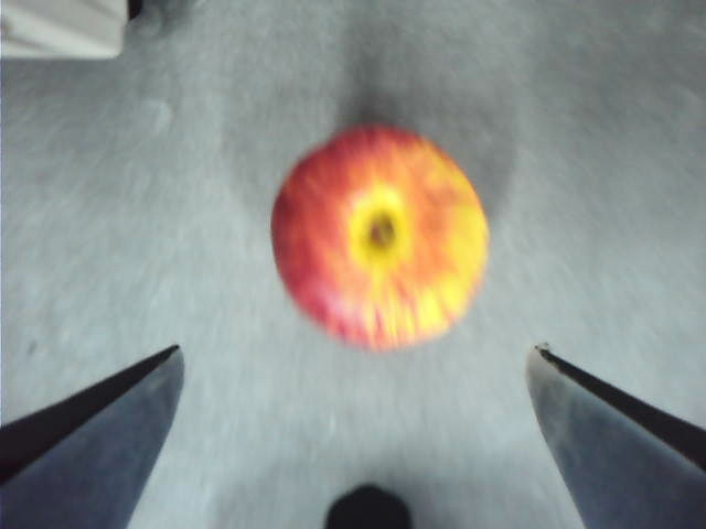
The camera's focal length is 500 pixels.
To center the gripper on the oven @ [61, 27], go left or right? That's left.
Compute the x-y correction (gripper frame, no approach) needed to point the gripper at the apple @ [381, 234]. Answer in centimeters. Move the gripper 0.6 cm right and 2.5 cm up.
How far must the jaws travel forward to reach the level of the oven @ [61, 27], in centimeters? Approximately 6.6 cm.
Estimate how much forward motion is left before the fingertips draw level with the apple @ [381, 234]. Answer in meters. Looks like 0.032 m.
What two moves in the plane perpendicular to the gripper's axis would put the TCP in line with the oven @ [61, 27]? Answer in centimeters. The sideways and vertical offset from the gripper's axis to the oven @ [61, 27] is 9.9 cm left and 8.6 cm up.
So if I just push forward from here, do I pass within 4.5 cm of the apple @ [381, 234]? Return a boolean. True
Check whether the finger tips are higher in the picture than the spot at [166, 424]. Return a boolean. True.
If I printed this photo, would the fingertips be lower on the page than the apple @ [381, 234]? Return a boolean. True.
